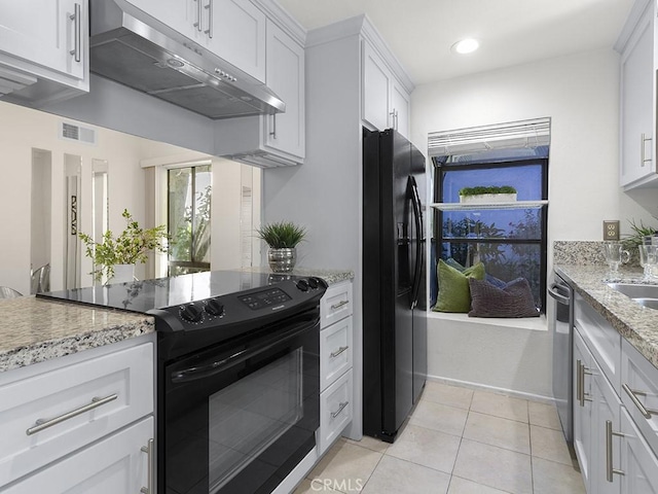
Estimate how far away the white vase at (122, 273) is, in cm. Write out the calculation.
Edges: (110, 278), (135, 278)
Actual size ≈ 11.5 cm
Apparent size = 135 - 110 = 25 px
Focal length ≈ 380 px
Distance from the camera = focal length · actual size / apparent size = 380 · 11.5 / 25 = 174.8 cm
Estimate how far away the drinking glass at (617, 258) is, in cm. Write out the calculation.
Edges: (615, 241), (619, 279)
Actual size ≈ 22.0 cm
Apparent size = √((619 - 615)² + (279 - 241)²) = 38 px
Distance from the camera = focal length · actual size / apparent size = 380 · 22.0 / 38 = 220.0 cm
